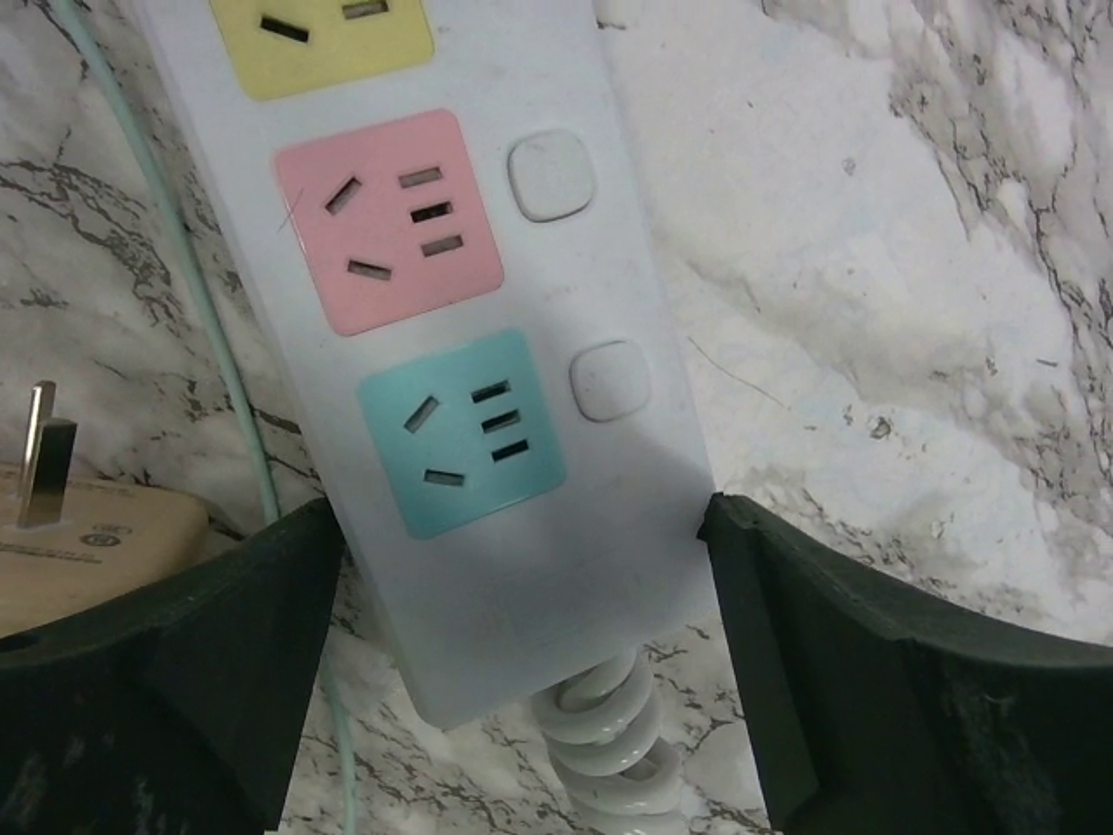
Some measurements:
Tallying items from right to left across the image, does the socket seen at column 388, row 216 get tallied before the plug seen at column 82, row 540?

Yes

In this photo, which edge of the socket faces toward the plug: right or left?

Left

